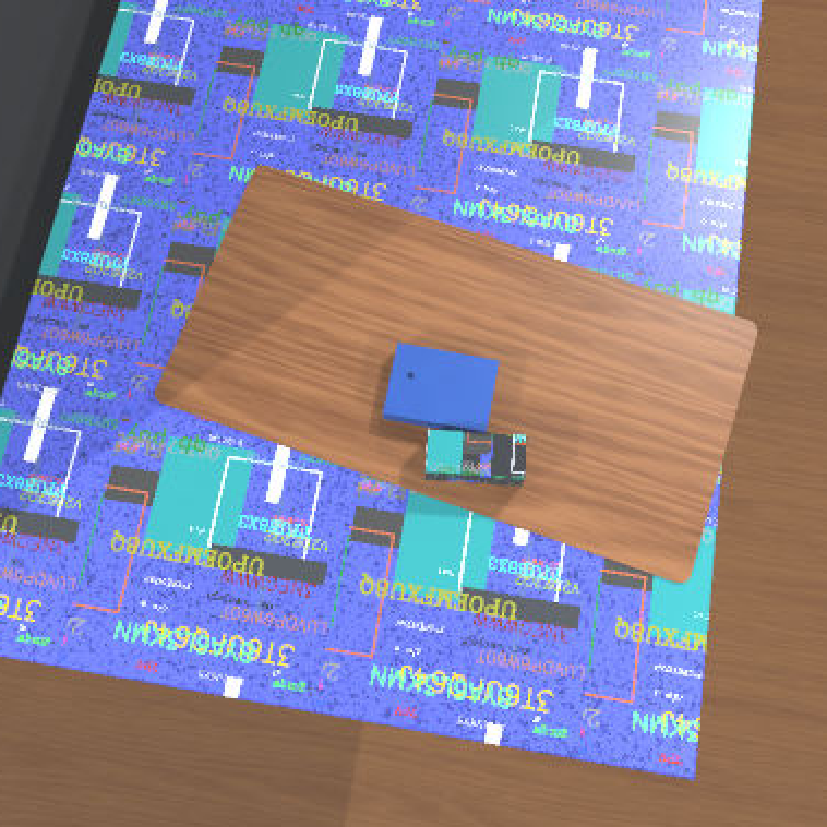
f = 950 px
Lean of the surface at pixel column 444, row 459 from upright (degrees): 90
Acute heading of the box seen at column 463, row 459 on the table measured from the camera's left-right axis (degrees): 4
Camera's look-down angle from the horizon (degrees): 74
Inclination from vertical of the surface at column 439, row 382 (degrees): 90
